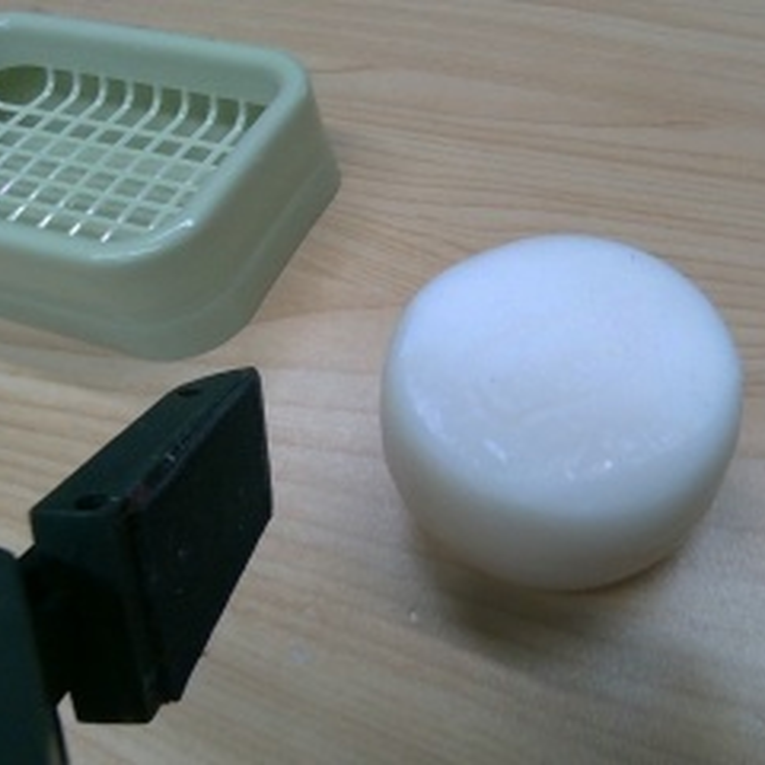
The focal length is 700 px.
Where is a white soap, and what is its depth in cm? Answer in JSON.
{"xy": [562, 409], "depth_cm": 11.4}
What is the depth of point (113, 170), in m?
0.19
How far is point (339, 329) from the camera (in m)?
0.17
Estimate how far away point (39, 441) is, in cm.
15.9
